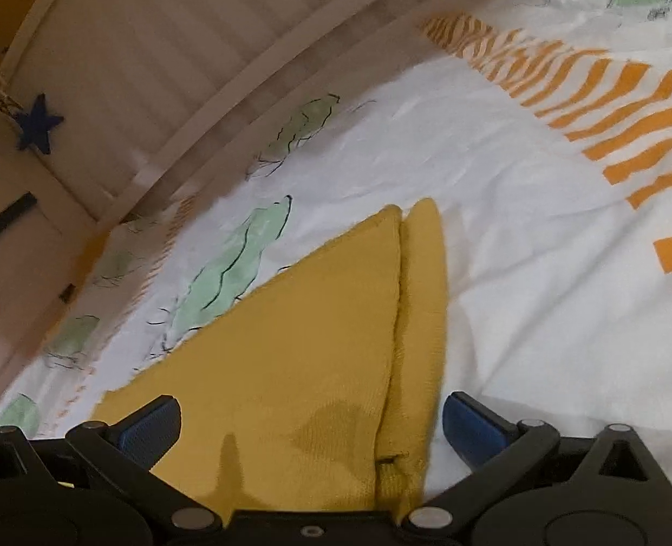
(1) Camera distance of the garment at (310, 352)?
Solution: 18.6 centimeters
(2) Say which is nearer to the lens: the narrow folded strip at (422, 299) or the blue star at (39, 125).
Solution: the narrow folded strip
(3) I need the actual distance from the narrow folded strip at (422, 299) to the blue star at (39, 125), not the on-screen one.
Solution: 160.9 centimeters
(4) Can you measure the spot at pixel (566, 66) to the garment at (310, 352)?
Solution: 28.6 centimeters
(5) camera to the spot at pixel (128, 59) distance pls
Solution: 103.8 centimeters
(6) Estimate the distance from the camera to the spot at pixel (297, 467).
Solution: 13.8 centimeters
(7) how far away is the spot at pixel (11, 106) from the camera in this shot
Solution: 103.3 centimeters
